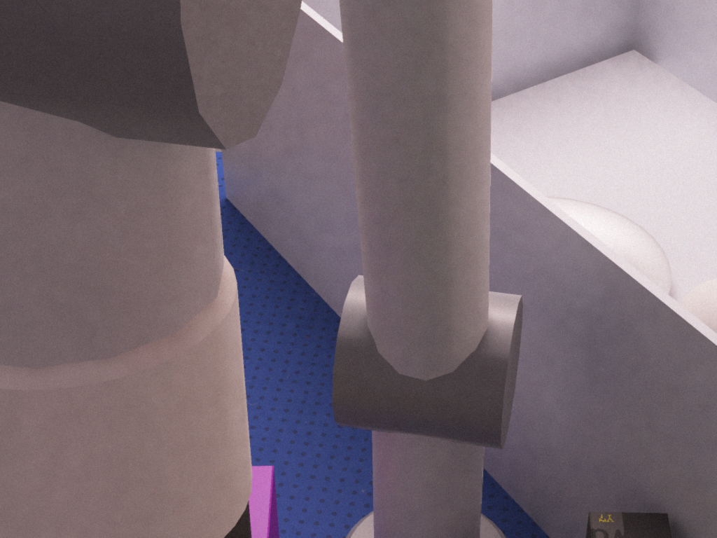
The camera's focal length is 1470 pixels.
What is the Euclidean distance between point (x=608, y=157) and point (x=403, y=375)? Report lengths in cm. -> 52.1
Distance, point (x=591, y=38) to point (x=246, y=356)? Report lengths in cm. -> 44.9
In three-dimensional space, how far apart are point (x=338, y=155) and point (x=67, y=380)? Report lengths in cm. -> 68.6
